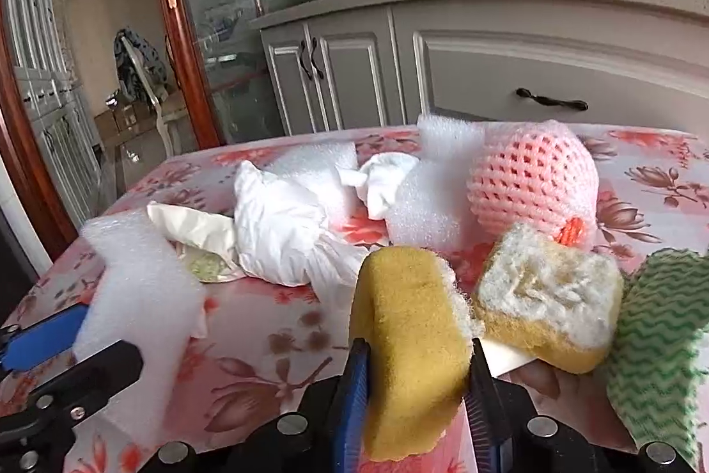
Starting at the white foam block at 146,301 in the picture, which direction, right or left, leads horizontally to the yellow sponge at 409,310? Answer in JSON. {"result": "right"}
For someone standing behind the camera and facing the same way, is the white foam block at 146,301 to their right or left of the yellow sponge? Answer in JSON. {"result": "left"}
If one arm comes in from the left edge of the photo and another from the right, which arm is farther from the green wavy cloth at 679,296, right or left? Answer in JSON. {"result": "left"}
